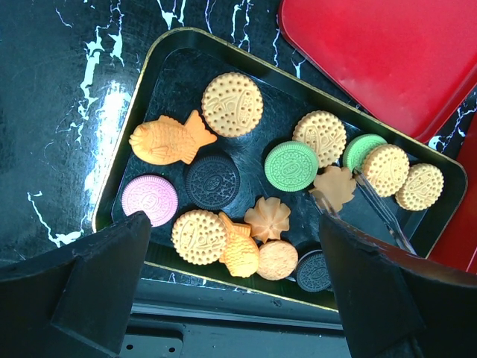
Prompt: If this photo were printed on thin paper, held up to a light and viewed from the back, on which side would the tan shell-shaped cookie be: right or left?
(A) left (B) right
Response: (A)

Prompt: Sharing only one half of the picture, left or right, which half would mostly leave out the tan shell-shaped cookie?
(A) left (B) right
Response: (A)

